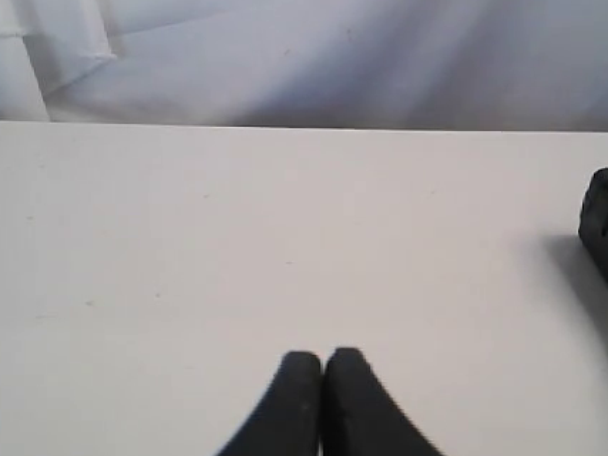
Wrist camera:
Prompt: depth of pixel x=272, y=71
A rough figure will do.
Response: The distance from the camera to pixel x=272, y=71 is 33 inches.

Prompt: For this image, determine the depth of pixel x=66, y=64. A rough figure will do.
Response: The distance between the camera and pixel x=66, y=64 comes out to 33 inches.

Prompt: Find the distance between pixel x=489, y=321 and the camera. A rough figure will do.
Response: From the lens, pixel x=489, y=321 is about 17 inches away.

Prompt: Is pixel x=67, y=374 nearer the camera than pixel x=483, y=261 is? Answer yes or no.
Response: yes

